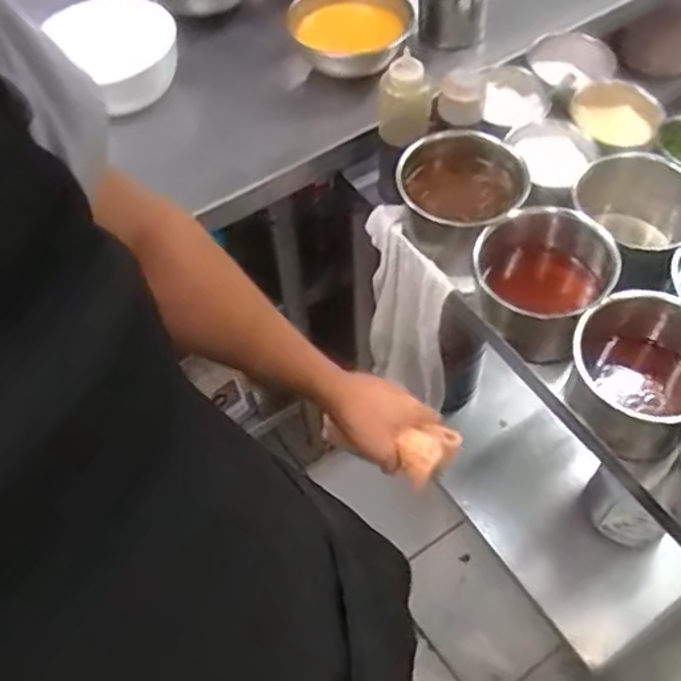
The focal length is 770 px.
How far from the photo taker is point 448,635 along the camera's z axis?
146.6 cm

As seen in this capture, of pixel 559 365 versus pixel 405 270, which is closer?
pixel 559 365

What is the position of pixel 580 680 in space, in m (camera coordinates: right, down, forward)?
(0.435, 0.616, 1.365)

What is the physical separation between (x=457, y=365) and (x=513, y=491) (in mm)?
270

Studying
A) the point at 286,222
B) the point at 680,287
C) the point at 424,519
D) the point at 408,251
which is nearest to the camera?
the point at 680,287

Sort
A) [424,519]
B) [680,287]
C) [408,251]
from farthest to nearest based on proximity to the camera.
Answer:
[424,519] → [408,251] → [680,287]

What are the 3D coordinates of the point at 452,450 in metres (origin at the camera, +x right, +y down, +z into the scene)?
(0.113, 0.111, 0.775)

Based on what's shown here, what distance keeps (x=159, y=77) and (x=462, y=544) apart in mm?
1019

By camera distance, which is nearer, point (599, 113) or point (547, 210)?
point (547, 210)

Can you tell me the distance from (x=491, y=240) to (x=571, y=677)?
877 mm

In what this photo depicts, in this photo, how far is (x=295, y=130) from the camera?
110.2 cm

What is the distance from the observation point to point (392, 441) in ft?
2.416

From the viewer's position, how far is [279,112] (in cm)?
113.1

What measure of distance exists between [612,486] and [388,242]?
0.565 meters

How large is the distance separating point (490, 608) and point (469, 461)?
0.967 ft

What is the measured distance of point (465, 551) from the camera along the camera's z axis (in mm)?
1519

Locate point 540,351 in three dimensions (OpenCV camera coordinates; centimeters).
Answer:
(23.5, 1.3, 89.9)

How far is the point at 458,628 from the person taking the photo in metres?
1.467

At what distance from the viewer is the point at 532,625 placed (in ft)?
4.673

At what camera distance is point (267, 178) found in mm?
1064

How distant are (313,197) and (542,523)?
69.5cm

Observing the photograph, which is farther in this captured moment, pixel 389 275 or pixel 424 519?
pixel 424 519

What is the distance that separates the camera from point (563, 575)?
4.271 ft
